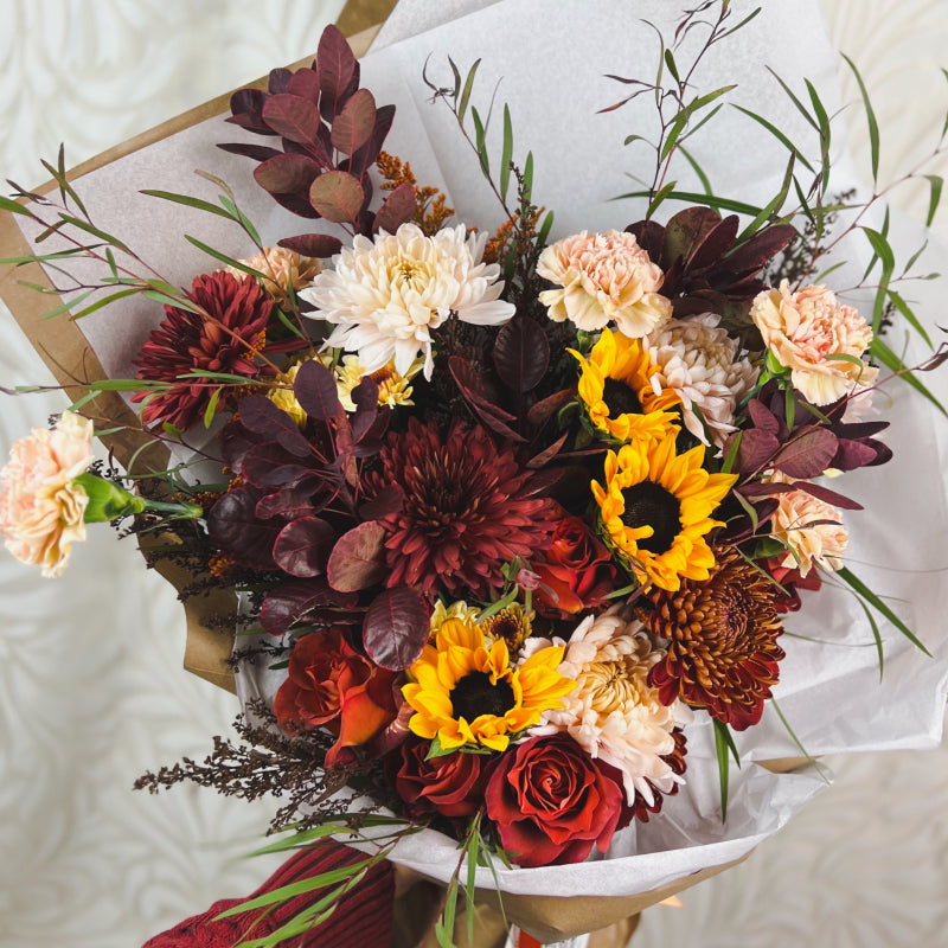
The overall length of the dark red mum at (203, 346) works out to 9.6 centimetres.
The physical width of the red rose at (552, 802) comes out to 6.8 centimetres.
The breadth of the burgundy chrysanthemum at (458, 508) is about 8.7 centimetres.
The true length of the sunflower at (480, 689), not its pixel size, is 8.6 centimetres.
The distance separating the sunflower at (480, 689) and the burgundy chrysanthemum at (458, 508) is roughly 9.7 centimetres.
